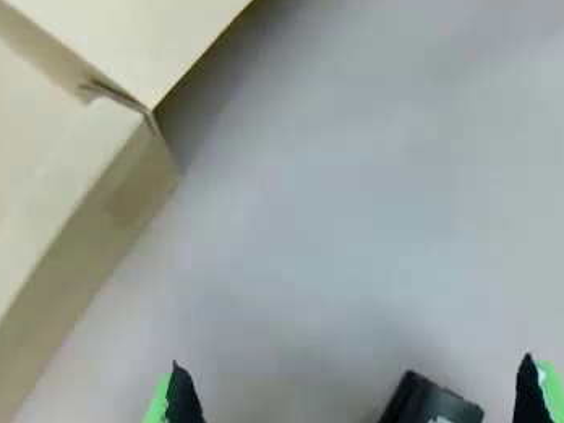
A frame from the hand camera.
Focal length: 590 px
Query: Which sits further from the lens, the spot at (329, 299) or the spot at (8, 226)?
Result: The spot at (329, 299).
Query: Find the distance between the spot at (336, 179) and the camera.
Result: 262 mm.
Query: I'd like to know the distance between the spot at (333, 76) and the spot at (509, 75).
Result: 89 mm.
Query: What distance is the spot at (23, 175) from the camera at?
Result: 257 mm.
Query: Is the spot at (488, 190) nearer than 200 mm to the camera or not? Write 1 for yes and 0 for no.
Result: 0
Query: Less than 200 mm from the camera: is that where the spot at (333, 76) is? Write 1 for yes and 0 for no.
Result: 0
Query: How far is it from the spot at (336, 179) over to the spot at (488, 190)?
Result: 72 mm.
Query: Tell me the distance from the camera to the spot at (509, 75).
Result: 273 mm.
